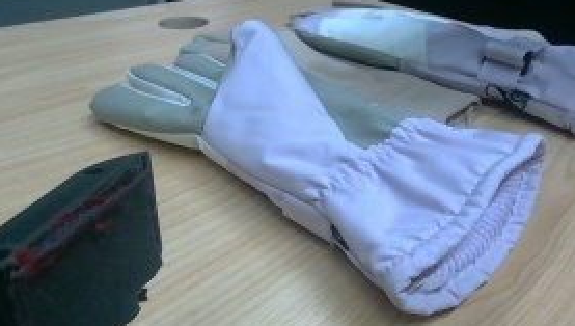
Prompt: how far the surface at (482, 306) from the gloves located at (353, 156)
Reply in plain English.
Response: The estimated distance from the gloves located at (353, 156) to the surface at (482, 306) is 0.076 m.

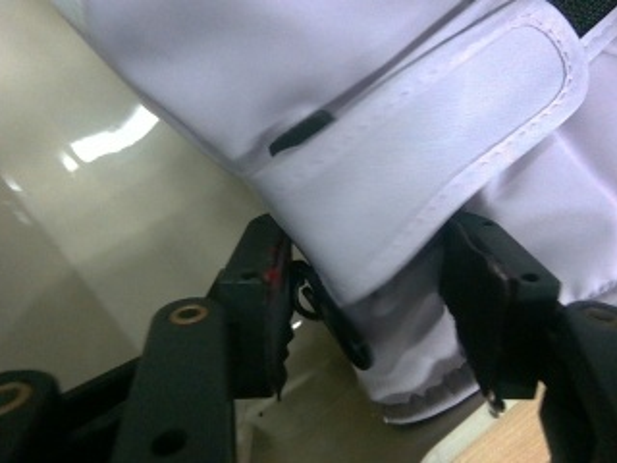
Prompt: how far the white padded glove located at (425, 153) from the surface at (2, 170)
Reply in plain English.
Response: The estimated distance from the surface at (2, 170) to the white padded glove located at (425, 153) is 0.126 m.

